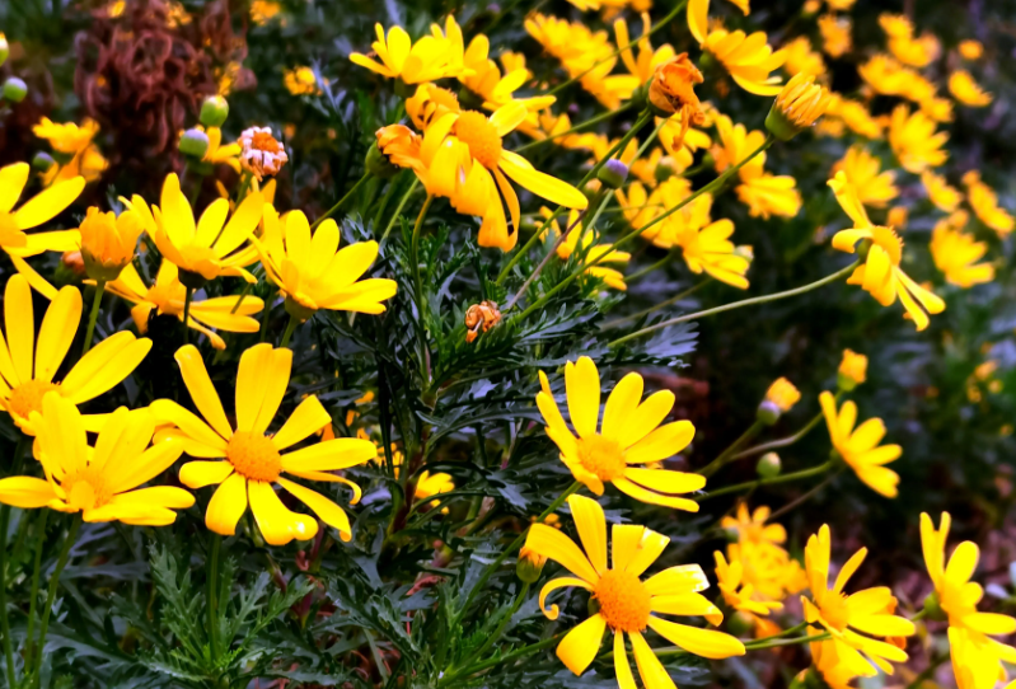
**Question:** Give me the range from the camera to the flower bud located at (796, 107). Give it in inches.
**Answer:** 10.7 inches

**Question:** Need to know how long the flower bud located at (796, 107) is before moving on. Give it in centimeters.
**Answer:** 1.7 centimeters

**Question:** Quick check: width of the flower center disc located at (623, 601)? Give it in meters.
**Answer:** 0.015 meters

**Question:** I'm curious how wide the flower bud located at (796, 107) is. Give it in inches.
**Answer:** 0.5 inches

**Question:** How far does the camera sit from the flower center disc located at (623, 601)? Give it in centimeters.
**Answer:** 23.3 centimeters

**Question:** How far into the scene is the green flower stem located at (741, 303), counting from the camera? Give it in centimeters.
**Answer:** 27.6 centimeters

